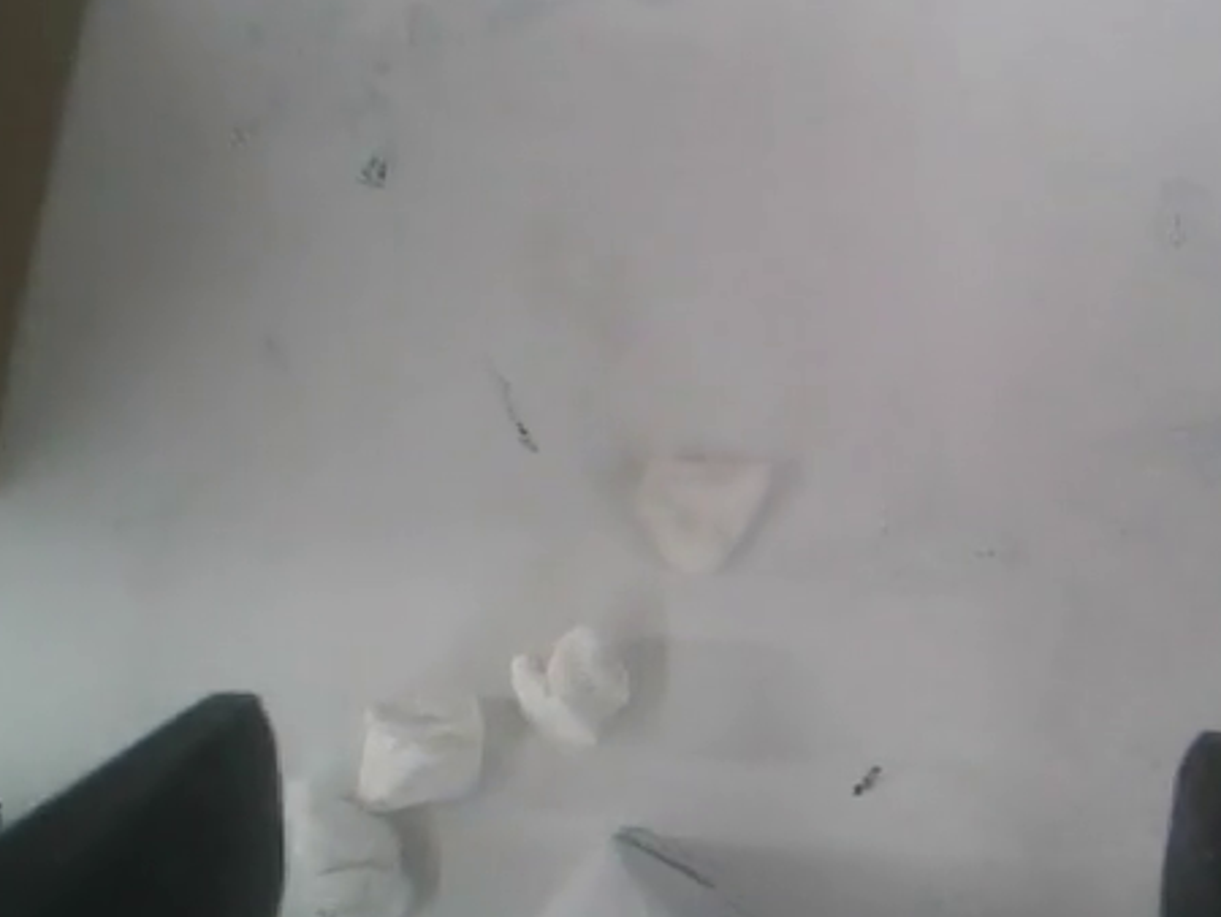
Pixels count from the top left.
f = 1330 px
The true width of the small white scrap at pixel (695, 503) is 2.4 centimeters.
